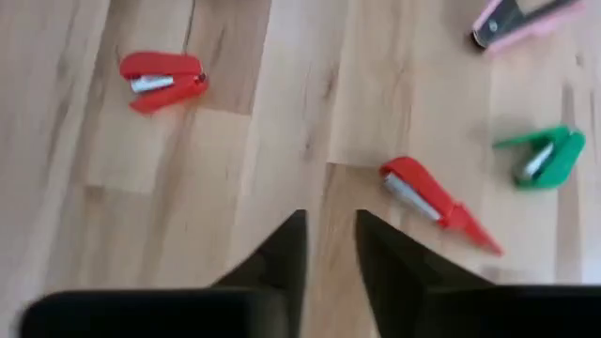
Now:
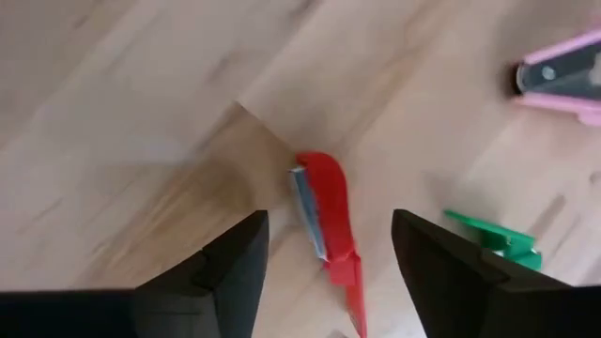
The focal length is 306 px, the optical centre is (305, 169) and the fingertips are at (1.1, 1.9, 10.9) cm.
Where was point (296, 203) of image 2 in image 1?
[400, 197]
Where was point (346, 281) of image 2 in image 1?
[464, 222]
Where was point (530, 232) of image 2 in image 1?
[563, 121]
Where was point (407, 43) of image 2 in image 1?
[398, 65]
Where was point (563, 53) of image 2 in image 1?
[494, 7]
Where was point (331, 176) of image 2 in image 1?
[412, 165]
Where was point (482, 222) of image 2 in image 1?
[522, 136]
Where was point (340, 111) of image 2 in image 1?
[386, 129]
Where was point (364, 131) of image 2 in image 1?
[408, 130]
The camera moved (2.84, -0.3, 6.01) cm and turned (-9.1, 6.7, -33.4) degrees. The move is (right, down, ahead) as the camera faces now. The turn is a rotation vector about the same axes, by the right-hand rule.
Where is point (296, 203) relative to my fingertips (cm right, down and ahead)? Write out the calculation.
Same point in image 1: (400, 197)
Lens distortion: small
Corrected for the turn = (400, 197) rotated by (9.1, -6.7, 33.4) degrees = (347, 187)
Shift in x = 347 - 296 = 51 px
Pixels from centre = 347 - 305 = 42 px
Depth = (focal length * move right - pixels from centre * move ahead) / shift = (306 * 2.84 - 42 * 6.01) / 51 = (869.04 - 252.42) / 51 = 616.62 / 51 = 12.1 cm
Right of the camera = (x - centre x) * depth / focal length = (296 - 305) * 12.1 / 306 = -0.4 cm
Down from the camera = (y - centre y) * depth / focal length = (203 - 169) * 12.1 / 306 = 1.3 cm
From the fingertips = (right, down, depth) - fingertips = (-0.4, 1.3, 12.1) - (1.1, 1.9, 10.9) = (-1.5, -0.6, 1.2) cm
Would the fingertips close on that exact spot? maybe
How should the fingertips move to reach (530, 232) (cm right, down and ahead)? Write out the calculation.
Same point in image 1: (563, 121)
Lens distortion: small
Corrected for the turn = (563, 121) rotated by (9.1, -6.7, 33.4) degrees = (507, 209)
Shift in x = 507 - 530 = -23 px
Pixels from centre = 507 - 305 = 202 px
Depth = (focal length * move right - pixels from centre * move ahead) / shift = (306 * 2.84 - 202 * 6.01) / (-23) = (869.04 - 1214.02) / (-23) = -344.98 / (-23) = 15.0 cm
Right of the camera = (x - centre x) * depth / focal length = (530 - 305) * 15.0 / 306 = 11.0 cm
Down from the camera = (y - centre y) * depth / focal length = (232 - 169) * 15.0 / 306 = 3.1 cm
From the fingertips = (right, down, depth) - fingertips = (11.0, 3.1, 15.0) - (1.1, 1.9, 10.9) = (9.9, 1.2, 4.1) cm
Would the fingertips close on that exact spot? no
